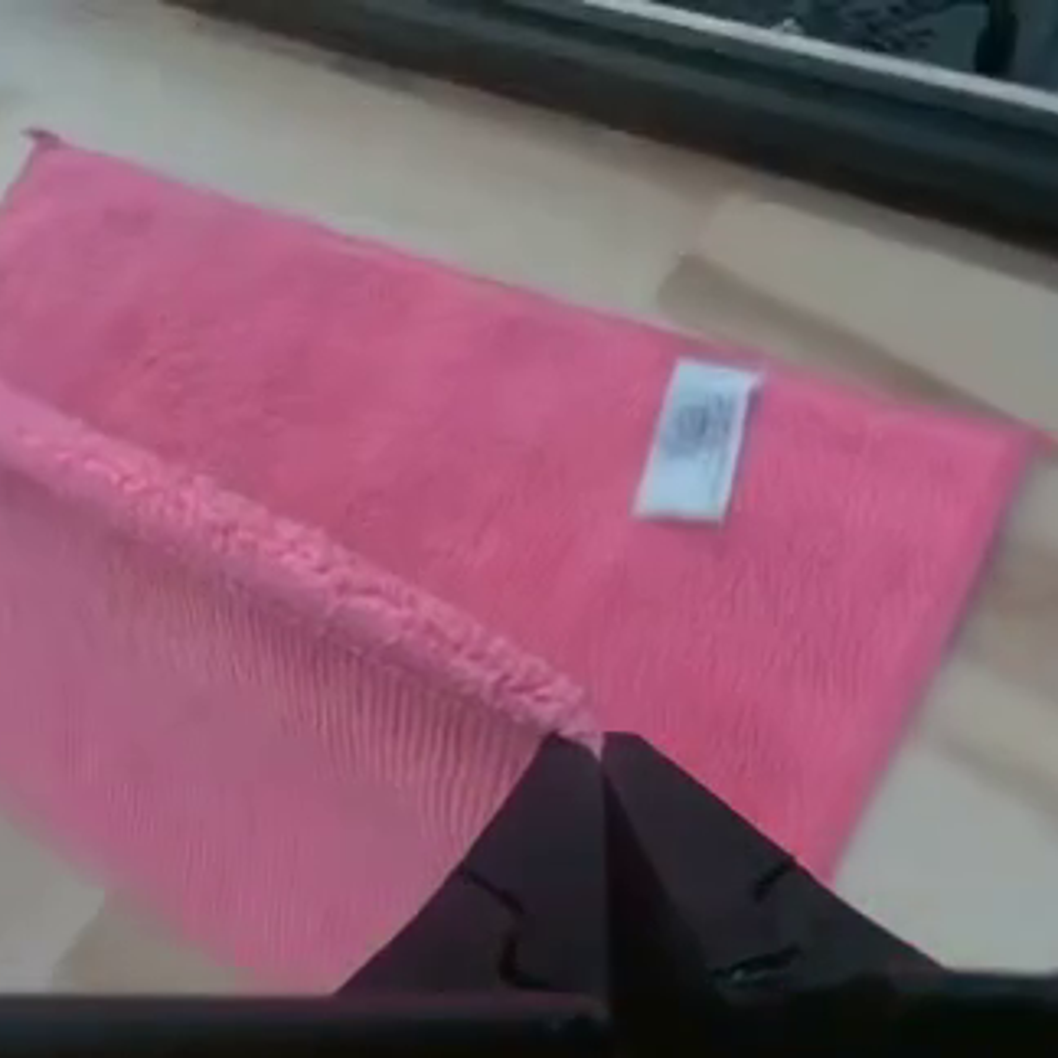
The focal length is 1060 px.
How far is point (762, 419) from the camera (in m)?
0.236
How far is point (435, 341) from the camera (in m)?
0.271
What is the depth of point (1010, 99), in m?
0.236
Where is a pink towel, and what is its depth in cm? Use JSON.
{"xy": [422, 406], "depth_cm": 26.3}
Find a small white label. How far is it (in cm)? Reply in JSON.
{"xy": [684, 491], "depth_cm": 23.4}
